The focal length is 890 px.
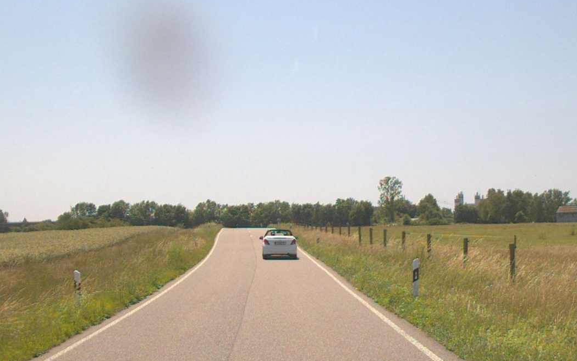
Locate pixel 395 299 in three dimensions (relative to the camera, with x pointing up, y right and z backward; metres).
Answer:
(-2.34, 2.21, -18.24)

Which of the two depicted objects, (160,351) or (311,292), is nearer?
(160,351)

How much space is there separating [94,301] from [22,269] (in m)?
14.4

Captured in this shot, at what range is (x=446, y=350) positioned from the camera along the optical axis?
1184cm

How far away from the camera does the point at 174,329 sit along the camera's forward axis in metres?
15.4

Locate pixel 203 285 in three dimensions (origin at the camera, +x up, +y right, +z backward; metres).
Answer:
(-3.08, -2.60, -27.25)

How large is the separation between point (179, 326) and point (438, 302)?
5075mm

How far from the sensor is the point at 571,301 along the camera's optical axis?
15222mm

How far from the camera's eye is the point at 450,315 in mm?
14248

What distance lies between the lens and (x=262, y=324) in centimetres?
1529

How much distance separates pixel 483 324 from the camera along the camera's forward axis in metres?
12.2

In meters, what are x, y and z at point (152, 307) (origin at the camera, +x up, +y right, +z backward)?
(-2.80, -3.15, -20.51)

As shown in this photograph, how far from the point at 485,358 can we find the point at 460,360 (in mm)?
423

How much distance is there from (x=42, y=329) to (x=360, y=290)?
11.5m

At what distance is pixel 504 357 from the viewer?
994cm

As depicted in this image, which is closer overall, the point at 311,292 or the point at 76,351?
the point at 76,351

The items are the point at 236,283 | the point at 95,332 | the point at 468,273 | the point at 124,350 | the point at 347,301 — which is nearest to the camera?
the point at 124,350

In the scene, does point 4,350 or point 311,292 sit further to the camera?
point 311,292

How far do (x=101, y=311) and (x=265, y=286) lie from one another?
8.00 m

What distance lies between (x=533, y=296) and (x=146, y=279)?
1476 cm

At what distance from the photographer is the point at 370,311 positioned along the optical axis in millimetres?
17920

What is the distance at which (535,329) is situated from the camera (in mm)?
13400

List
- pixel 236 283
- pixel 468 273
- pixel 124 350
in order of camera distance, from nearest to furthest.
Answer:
1. pixel 124 350
2. pixel 468 273
3. pixel 236 283
